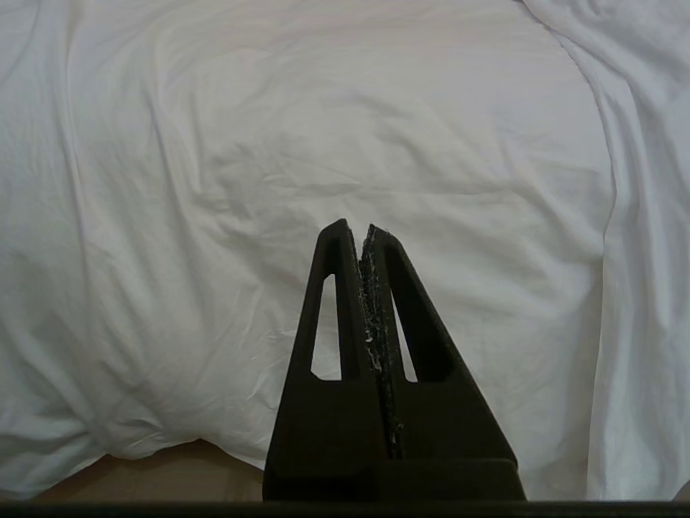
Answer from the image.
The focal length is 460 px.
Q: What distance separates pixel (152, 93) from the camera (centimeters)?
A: 39.7
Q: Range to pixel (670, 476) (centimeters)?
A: 35.0
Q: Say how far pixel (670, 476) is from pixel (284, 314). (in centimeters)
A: 32.8
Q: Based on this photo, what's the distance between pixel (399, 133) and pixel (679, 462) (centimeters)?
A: 32.4
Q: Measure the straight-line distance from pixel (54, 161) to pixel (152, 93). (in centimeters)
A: 10.4
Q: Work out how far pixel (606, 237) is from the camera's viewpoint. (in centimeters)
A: 38.2
